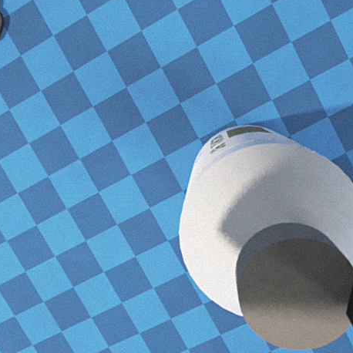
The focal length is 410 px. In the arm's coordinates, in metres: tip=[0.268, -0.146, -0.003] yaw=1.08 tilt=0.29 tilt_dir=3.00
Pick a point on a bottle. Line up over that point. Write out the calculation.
Bottle: pixel (281, 253)
Spot straight below the gripper: (184, 215)
Offset right in the image ≈ 0.028 m
Offset up in the image ≈ 0.003 m
Image right, in the arm's axes = (cos(yaw), sin(yaw)) = (cos(1.08), sin(1.08)) = (0.471, 0.882)
Image up, in the arm's axes = (-sin(yaw), cos(yaw)) = (-0.882, 0.471)
Move = offset right × image right + offset up × image up = 0.028 × (0.471, 0.882) + 0.003 × (-0.882, 0.471) = (0.011, 0.026) m
Goal = tip + move = (0.268, -0.146) + (0.011, 0.026) = (0.279, -0.120) m
Length of the move = √(0.011² + 0.026²) = 0.028 m
Lined up already (within 0.02 m)? 0.028 ≥ 0.02, so no
